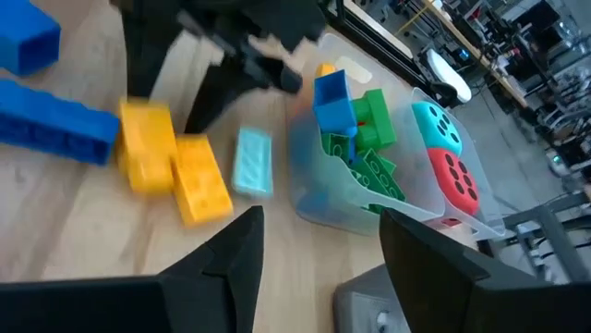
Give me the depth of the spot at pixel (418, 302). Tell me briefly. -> It's roughly 7.9 cm from the lens.
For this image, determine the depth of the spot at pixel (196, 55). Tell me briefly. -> It's roughly 29.7 cm from the lens.
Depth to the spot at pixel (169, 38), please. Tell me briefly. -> It's 18.1 cm away.
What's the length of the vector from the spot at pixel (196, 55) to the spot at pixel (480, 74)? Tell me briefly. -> That's roughly 285.1 cm.
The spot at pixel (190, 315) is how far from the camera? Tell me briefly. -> It's roughly 4.6 cm from the lens.
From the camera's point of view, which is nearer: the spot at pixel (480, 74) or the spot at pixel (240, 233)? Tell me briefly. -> The spot at pixel (240, 233) is closer to the camera.
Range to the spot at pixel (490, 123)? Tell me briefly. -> Around 420.7 cm.
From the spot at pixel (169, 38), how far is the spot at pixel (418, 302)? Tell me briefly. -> Roughly 18.9 cm.
